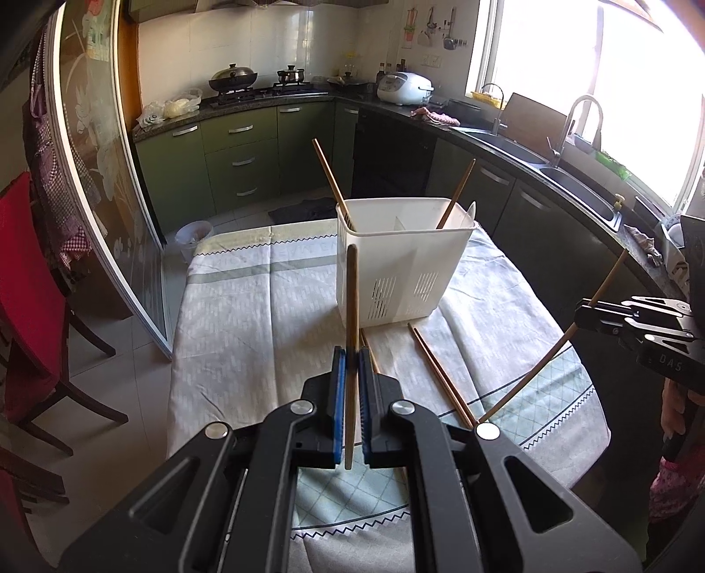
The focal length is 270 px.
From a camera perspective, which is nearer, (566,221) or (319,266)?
(319,266)

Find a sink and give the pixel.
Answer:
[577,189]

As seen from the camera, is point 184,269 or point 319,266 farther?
point 184,269

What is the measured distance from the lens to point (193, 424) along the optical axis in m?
0.244

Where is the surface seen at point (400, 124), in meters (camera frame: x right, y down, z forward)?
(0.240, -0.790, 1.114)

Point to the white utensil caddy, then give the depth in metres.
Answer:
(396,273), 0.285 metres

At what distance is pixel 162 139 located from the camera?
105.8cm

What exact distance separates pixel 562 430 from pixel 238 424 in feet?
1.382

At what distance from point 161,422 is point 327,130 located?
1890 millimetres

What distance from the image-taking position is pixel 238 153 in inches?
55.30

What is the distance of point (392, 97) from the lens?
49.24 inches

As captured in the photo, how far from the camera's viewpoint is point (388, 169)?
1.332 meters

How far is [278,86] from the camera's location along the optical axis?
4.788 feet

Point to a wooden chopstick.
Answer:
[351,290]

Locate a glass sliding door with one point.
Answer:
[102,185]

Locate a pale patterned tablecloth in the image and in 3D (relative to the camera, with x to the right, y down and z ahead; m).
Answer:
[247,318], at (-0.141, 0.040, 0.353)

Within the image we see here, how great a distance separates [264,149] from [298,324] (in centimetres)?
152.4

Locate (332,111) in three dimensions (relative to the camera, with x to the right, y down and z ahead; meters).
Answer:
(-0.116, -1.159, 1.504)

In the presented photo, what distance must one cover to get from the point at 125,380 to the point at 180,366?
3.491 feet

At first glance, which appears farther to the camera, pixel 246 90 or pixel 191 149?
pixel 246 90

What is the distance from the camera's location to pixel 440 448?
2.38 inches

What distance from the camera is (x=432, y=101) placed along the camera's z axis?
4.373ft
